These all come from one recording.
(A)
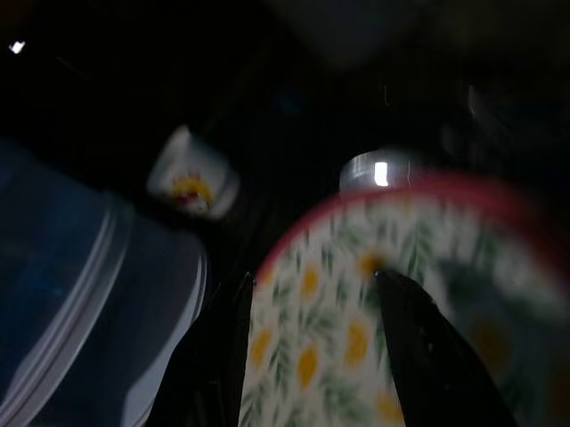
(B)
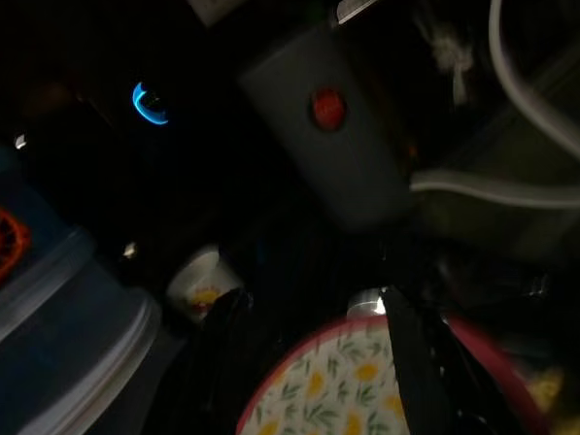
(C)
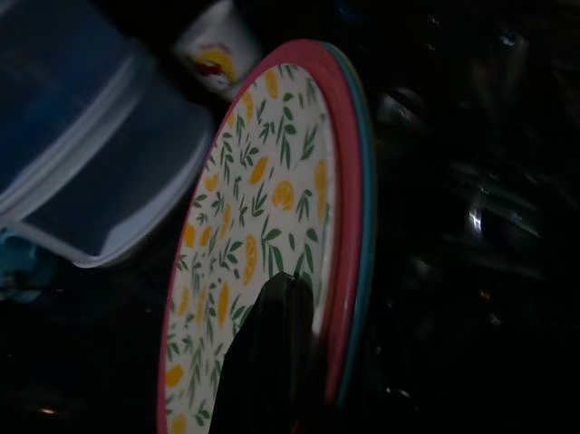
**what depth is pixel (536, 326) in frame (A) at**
around 0.13 m

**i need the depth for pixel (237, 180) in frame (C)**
around 0.20 m

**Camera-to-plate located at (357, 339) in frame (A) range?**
around 0.18 m

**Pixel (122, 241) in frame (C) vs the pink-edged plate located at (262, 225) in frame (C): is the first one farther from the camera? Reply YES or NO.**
YES

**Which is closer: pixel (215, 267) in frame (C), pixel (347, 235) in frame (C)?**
pixel (347, 235) in frame (C)

